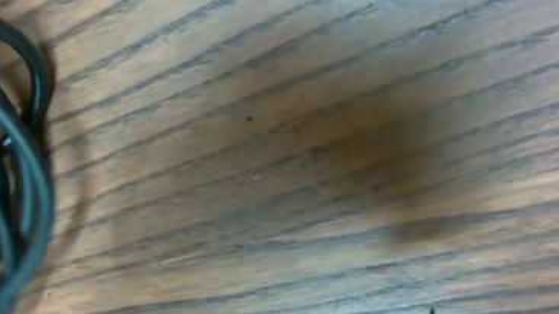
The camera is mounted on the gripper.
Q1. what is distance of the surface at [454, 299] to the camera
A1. 12.6 cm.

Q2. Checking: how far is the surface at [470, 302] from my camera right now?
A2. 12.5 cm.

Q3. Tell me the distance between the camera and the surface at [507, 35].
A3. 11.4 cm.

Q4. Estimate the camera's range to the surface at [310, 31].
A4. 11.8 cm.

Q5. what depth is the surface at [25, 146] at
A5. 12.2 cm.

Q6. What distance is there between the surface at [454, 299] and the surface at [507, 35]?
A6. 6.3 cm.

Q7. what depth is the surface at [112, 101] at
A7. 12.6 cm.

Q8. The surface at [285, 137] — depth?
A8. 12.3 cm.

